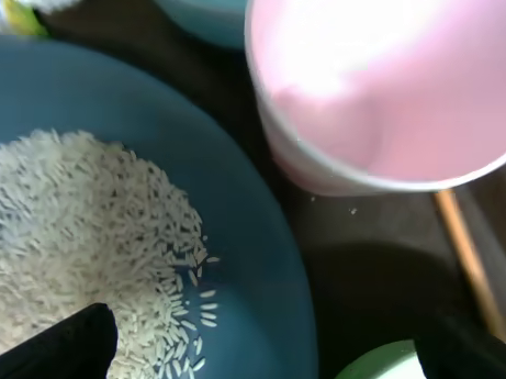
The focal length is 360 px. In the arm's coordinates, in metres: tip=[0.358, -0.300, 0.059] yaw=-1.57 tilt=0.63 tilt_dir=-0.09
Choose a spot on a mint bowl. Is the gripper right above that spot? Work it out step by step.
Mint bowl: pixel (393, 368)
Spot straight below the gripper: (255, 307)
Gap right in the picture ~ 0.042 m
Gap up in the picture ~ -0.015 m
Picture right, in the arm's axes = (cos(yaw), sin(yaw)) = (cos(-1.57), sin(-1.57)) = (0.001, -1.000)
Picture up, in the arm's axes = (-sin(yaw), cos(yaw)) = (1.000, 0.001)
Move = gap right * picture right + gap up * picture up = 0.042 * (0.001, -1.000) + (-0.015) * (1.000, 0.001) = (-0.015, -0.042) m
Target = tip + move = (0.358, -0.300) + (-0.015, -0.042) = (0.343, -0.342) m
Length of the move = sqrt((-0.015)**2 + (-0.042)**2) = 0.045 m
Lined up (within 0.02 m)? 0.045 >= 0.02, so no
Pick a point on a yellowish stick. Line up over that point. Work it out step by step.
Yellowish stick: pixel (471, 264)
Spot straight below the gripper: (255, 307)
Gap right in the picture ~ 0.099 m
Gap up in the picture ~ 0.016 m
Picture right, in the arm's axes = (cos(yaw), sin(yaw)) = (cos(-1.57), sin(-1.57)) = (0.001, -1.000)
Picture up, in the arm's axes = (-sin(yaw), cos(yaw)) = (1.000, 0.001)
Move = gap right * picture right + gap up * picture up = 0.099 * (0.001, -1.000) + 0.016 * (1.000, 0.001) = (0.016, -0.099) m
Target = tip + move = (0.358, -0.300) + (0.016, -0.099) = (0.374, -0.399) m
Length of the move = sqrt(0.016**2 + (-0.099)**2) = 0.100 m
Already lined up (within 0.02 m)? 0.100 >= 0.02, so no
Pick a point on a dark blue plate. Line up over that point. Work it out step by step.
Dark blue plate: pixel (239, 220)
Spot straight below the gripper: (255, 307)
Gap right in the picture ~ -0.006 m
Gap up in the picture ~ 0.031 m
Picture right, in the arm's axes = (cos(yaw), sin(yaw)) = (cos(-1.57), sin(-1.57)) = (0.001, -1.000)
Picture up, in the arm's axes = (-sin(yaw), cos(yaw)) = (1.000, 0.001)
Move = gap right * picture right + gap up * picture up = -0.006 * (0.001, -1.000) + 0.031 * (1.000, 0.001) = (0.031, 0.006) m
Target = tip + move = (0.358, -0.300) + (0.031, 0.006) = (0.389, -0.294) m
Length of the move = sqrt(0.031**2 + 0.006**2) = 0.032 m
Already lined up (within 0.02 m)? 0.032 >= 0.02, so no
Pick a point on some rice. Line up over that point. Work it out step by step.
Rice: pixel (55, 253)
Spot straight below the gripper: (255, 307)
Gap right in the picture ~ -0.082 m
Gap up in the picture ~ 0.019 m
Picture right, in the arm's axes = (cos(yaw), sin(yaw)) = (cos(-1.57), sin(-1.57)) = (0.001, -1.000)
Picture up, in the arm's axes = (-sin(yaw), cos(yaw)) = (1.000, 0.001)
Move = gap right * picture right + gap up * picture up = -0.082 * (0.001, -1.000) + 0.019 * (1.000, 0.001) = (0.019, 0.082) m
Target = tip + move = (0.358, -0.300) + (0.019, 0.082) = (0.377, -0.218) m
Length of the move = sqrt(0.019**2 + 0.082**2) = 0.084 m
Already lined up (within 0.02 m)? 0.084 >= 0.02, so no
